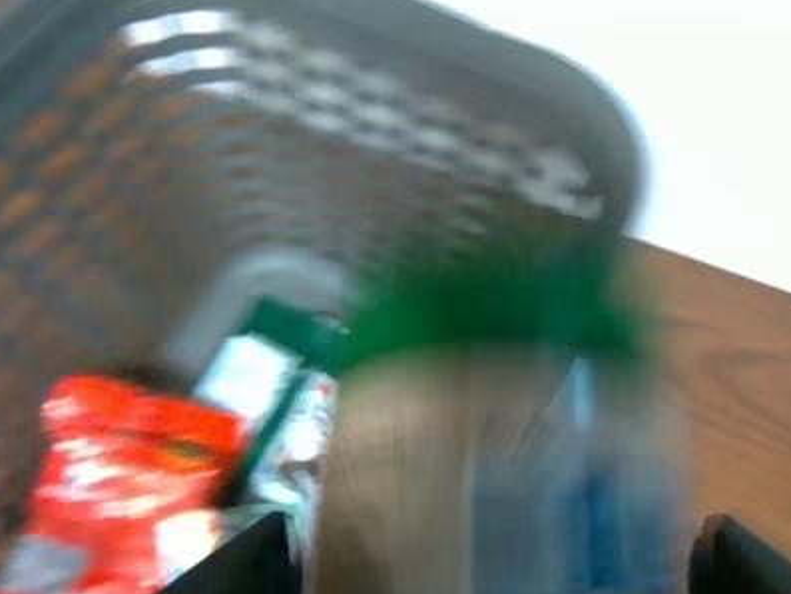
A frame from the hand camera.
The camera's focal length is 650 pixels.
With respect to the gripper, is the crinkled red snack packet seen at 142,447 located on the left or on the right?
It's left for the crinkled red snack packet seen at 142,447.
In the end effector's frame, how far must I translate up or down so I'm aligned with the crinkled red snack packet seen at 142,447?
For the arm to point straight at the crinkled red snack packet seen at 142,447, its up/down shift in gripper coordinates is 17.6 cm down.
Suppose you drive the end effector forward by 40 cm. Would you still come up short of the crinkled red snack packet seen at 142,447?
Nope
